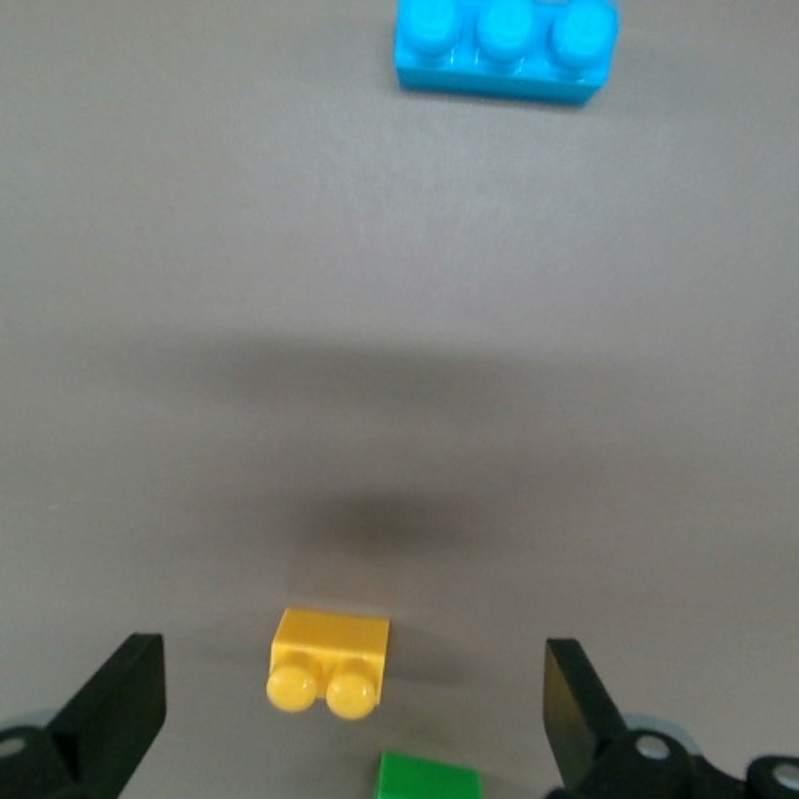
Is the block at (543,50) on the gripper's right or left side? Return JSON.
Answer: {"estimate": "right"}
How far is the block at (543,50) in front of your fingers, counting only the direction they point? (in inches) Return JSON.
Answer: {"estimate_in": 5.0}
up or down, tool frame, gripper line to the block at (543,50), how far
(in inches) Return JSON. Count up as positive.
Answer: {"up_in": 8.0}
